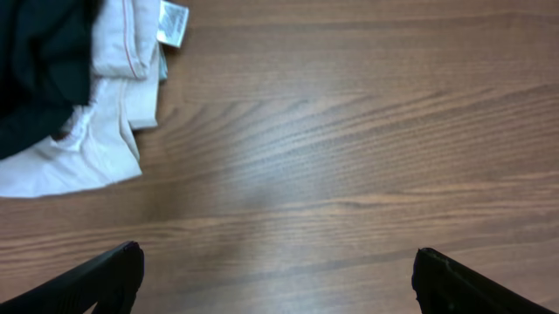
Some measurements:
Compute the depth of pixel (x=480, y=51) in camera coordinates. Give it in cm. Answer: Approx. 37.3 centimetres
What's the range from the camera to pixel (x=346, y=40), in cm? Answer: Approx. 34.5 centimetres
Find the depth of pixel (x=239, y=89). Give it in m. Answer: Approx. 0.322 metres
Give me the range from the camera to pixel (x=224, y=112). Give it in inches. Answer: Approx. 12.5 inches
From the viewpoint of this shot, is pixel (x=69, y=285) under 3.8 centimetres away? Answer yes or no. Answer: No
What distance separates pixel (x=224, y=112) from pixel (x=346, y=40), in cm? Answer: Approx. 17.1 centimetres
